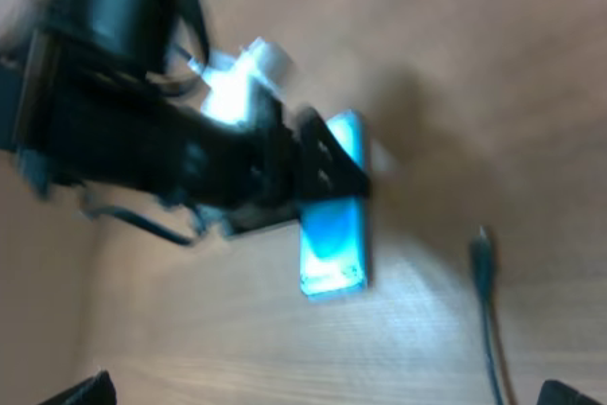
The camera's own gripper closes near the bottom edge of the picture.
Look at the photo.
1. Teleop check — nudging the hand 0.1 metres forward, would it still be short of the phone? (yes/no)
yes
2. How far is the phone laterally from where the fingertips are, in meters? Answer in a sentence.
The arm's lateral step to align the jaws with the phone is 0.005 metres right.
